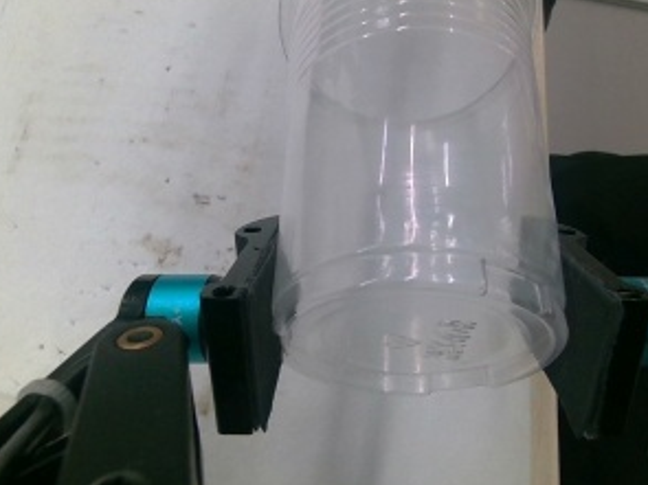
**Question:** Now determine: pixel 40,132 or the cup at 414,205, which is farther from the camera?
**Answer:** pixel 40,132

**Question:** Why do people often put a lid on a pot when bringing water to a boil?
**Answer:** A lid traps heat and steam, so the water boils faster and uses less energy.

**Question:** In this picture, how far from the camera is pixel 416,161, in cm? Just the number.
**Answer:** 8.4

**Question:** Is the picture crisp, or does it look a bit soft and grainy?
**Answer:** It looks a bit soft and grainy, with low fine detail.

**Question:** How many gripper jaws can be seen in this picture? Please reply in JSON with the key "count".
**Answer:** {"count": 2}

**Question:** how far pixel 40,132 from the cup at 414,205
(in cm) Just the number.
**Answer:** 24.3

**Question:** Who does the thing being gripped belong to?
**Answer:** The photo doesn't show who owns it, so I can't tell.

